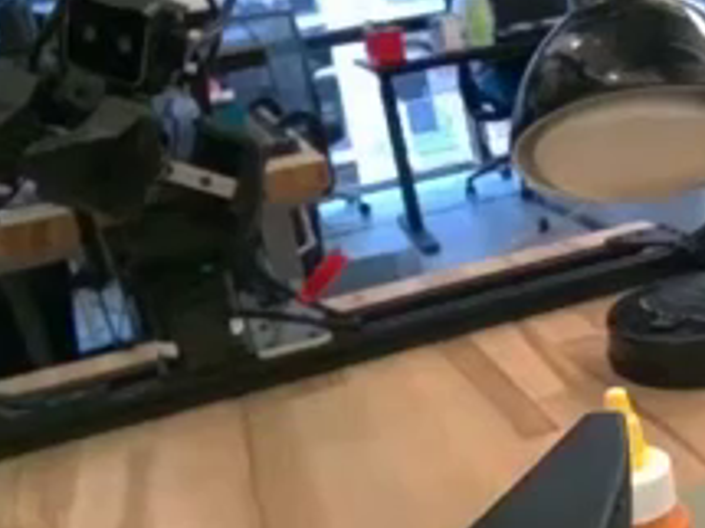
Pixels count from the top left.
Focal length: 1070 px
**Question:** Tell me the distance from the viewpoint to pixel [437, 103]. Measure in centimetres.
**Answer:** about 391.7 cm

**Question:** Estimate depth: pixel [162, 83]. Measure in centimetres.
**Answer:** about 59.6 cm

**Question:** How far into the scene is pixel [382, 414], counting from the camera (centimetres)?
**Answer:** about 66.6 cm

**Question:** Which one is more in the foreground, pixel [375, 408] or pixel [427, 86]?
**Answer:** pixel [375, 408]

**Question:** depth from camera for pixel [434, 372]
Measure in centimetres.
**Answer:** about 71.5 cm

